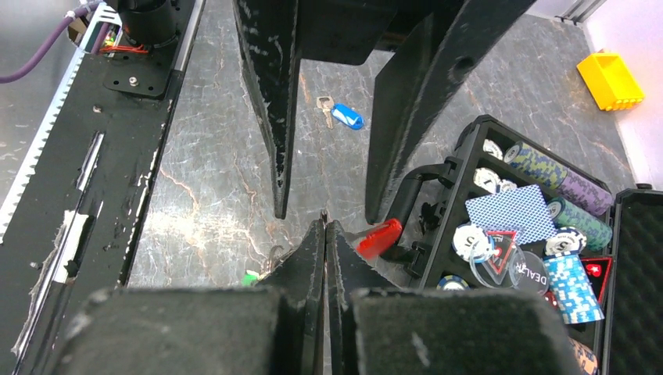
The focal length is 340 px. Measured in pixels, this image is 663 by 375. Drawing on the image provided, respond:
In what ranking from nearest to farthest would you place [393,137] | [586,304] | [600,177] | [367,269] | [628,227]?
[367,269] < [393,137] < [586,304] < [628,227] < [600,177]

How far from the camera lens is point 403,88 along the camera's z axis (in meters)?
0.13

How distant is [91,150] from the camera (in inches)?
14.86

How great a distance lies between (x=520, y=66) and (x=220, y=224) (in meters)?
0.56

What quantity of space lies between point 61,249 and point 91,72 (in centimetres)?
22.0

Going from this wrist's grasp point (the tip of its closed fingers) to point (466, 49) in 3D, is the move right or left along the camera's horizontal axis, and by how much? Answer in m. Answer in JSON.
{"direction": "right", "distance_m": 0.046}

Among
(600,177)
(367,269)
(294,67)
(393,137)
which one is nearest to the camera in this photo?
(367,269)

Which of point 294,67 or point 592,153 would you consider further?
point 592,153

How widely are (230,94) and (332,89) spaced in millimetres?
142

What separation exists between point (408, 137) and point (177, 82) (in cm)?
39.8

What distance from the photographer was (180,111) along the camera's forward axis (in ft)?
1.39

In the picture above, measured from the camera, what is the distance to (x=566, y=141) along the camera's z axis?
541 millimetres

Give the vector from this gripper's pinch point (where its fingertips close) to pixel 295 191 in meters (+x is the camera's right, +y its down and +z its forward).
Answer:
(-0.041, -0.013, 0.263)

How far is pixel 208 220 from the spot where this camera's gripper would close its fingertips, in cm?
26.6

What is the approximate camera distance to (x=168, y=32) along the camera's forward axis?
0.43 metres

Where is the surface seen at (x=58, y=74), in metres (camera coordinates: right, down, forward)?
(-0.329, -0.138, 0.406)

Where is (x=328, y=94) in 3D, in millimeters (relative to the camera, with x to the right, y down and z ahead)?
(-2, -133, 479)

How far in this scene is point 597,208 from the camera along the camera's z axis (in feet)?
1.38

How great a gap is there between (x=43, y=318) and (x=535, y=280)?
492mm

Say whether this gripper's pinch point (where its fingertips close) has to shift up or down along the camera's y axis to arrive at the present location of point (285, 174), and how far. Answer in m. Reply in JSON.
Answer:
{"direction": "up", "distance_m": 0.022}

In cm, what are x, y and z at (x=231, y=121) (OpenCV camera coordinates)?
(-12.6, -8.6, 43.2)

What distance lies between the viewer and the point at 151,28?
1.336ft

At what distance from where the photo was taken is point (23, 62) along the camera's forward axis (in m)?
0.40

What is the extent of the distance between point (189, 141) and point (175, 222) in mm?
102

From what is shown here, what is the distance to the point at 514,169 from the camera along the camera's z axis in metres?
0.42

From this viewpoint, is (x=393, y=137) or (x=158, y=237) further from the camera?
(x=158, y=237)

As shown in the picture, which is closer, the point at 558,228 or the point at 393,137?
the point at 393,137
